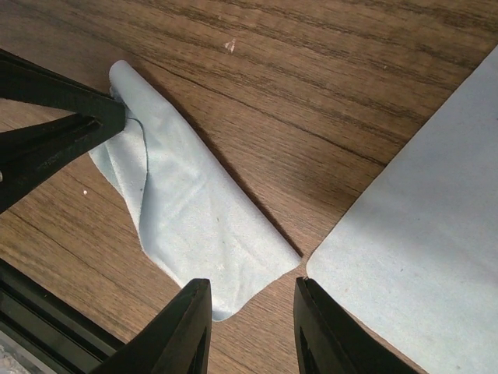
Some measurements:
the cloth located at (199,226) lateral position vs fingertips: 1.1 inches left
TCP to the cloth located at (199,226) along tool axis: 2.7 inches
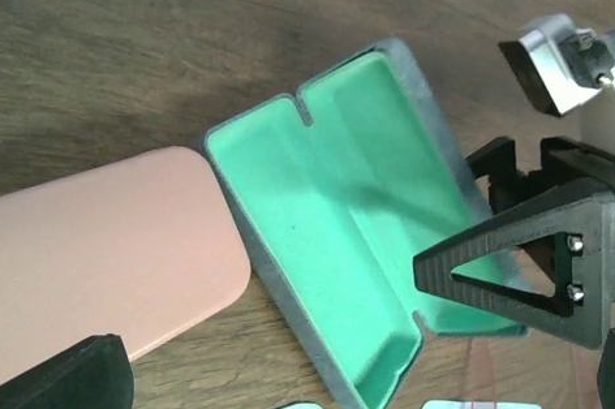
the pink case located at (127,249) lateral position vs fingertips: 3.4 inches left
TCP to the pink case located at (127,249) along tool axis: 3.3 inches
